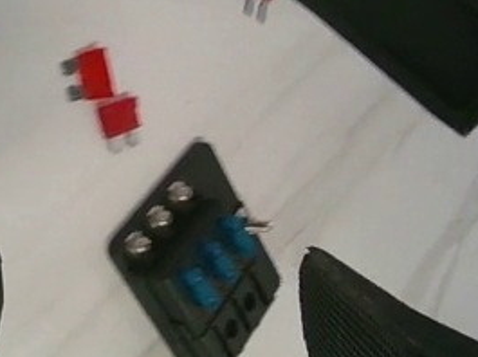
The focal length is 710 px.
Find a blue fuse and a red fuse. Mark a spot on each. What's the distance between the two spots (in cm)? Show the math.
Blue fuse: pixel (195, 283), depth ≈ 26.5 cm
Red fuse: pixel (87, 64), depth ≈ 26.0 cm
Gap across the image ≈ 9.1 cm
Depth gap = 26.5 - 26.0 = 0.5 cm
Straight-line distance = sqrt(gap across the image^2 + depth gap^2) = sqrt(9.1^2 + 0.5^2) = 9.1 cm
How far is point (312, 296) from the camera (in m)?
0.134
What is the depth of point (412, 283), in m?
0.443
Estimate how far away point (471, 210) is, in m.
0.511
